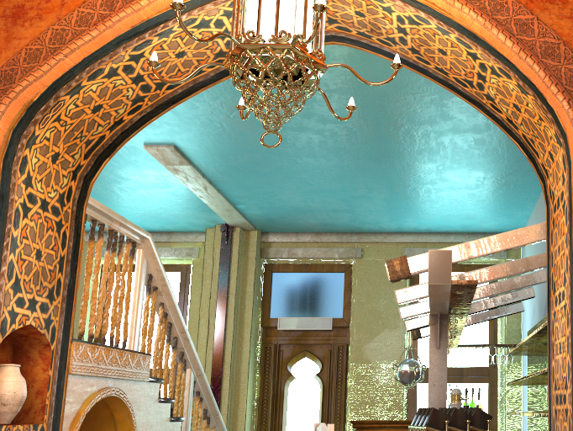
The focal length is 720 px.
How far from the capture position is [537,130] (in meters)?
4.94

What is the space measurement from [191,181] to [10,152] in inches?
194

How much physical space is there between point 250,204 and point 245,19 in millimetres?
7438

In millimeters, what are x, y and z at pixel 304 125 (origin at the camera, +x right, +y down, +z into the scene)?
(188, -961, 7956)

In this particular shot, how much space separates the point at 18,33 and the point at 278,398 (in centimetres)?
829

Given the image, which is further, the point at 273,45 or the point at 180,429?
the point at 180,429

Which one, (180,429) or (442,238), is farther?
(442,238)

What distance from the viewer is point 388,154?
28.3 ft

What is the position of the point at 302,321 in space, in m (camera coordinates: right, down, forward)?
(0.29, 1.78, 12.31)

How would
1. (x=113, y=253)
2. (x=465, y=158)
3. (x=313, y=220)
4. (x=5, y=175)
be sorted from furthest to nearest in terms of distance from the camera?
(x=313, y=220), (x=465, y=158), (x=113, y=253), (x=5, y=175)

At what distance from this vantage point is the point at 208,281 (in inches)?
489

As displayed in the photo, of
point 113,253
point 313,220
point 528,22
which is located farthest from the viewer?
point 313,220

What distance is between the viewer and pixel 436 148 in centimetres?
831

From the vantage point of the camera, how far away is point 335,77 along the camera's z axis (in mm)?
6792

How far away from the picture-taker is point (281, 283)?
41.6 feet

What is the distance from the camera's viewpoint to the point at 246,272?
12.3m

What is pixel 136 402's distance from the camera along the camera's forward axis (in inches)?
273

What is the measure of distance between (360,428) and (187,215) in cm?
430

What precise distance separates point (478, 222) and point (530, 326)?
1.95 metres

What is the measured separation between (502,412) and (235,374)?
14.5ft

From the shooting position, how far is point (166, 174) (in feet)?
32.7

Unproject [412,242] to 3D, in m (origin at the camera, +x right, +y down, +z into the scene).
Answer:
(2.12, 0.44, 12.15)

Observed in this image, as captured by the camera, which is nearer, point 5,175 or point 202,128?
point 5,175
